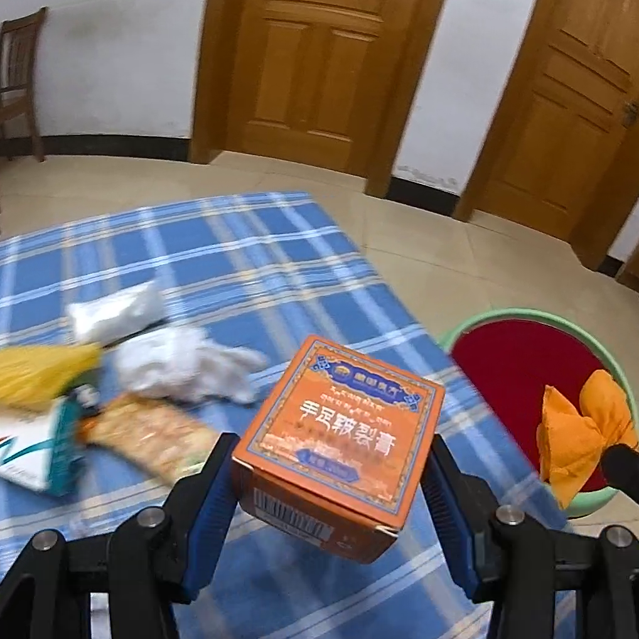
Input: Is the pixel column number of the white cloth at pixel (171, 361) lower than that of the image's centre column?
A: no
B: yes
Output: B
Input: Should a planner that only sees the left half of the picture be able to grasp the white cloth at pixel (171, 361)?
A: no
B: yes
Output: B
